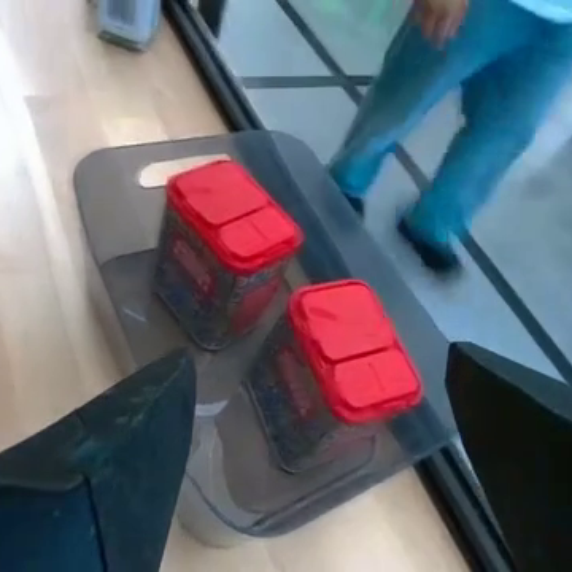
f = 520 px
Q1. If you use the red blocky spice jar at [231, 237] as a reference, is the lid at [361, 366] on the left or the right in the photo? Answer in JSON.
A1. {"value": "right"}

Q2. If the robot picked up the lid, which way would it have to carry it in the image to reach the red blocky spice jar, down or up? Answer in JSON.
A2. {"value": "up"}

